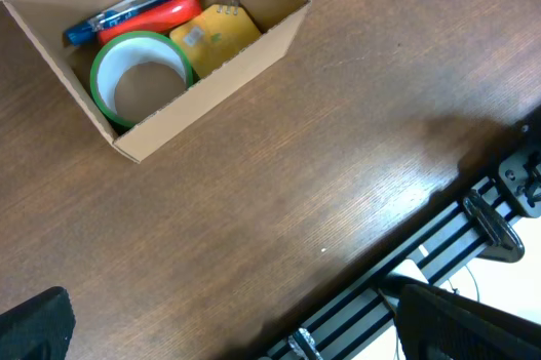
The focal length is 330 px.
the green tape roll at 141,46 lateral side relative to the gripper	left
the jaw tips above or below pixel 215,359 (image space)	above
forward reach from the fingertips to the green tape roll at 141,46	26.7 centimeters
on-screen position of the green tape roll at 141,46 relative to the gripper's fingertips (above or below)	above
